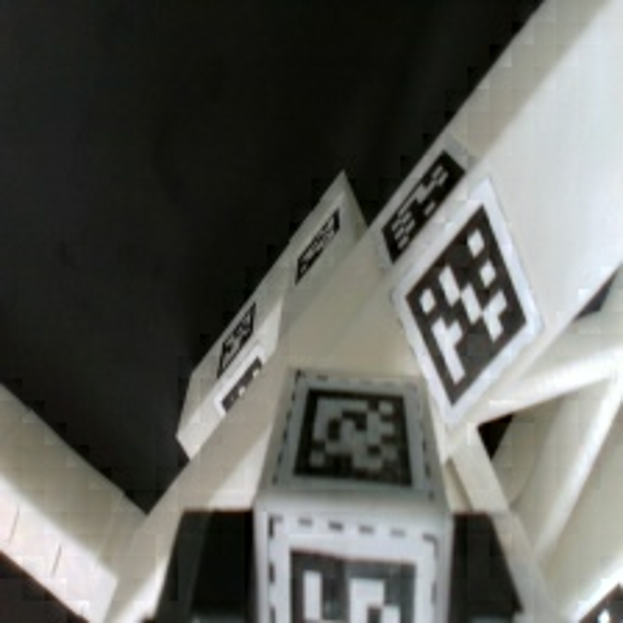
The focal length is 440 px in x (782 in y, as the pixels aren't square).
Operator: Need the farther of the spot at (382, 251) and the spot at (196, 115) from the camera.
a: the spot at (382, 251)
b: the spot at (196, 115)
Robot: b
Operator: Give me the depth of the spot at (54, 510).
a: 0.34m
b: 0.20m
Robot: b
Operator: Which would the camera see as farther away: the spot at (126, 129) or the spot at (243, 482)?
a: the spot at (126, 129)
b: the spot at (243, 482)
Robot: a
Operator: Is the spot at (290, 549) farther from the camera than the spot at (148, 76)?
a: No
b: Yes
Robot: a
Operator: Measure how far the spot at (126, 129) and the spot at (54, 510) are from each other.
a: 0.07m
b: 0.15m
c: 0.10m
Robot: c
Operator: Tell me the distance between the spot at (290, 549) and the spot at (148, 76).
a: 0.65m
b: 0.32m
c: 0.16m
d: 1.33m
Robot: c
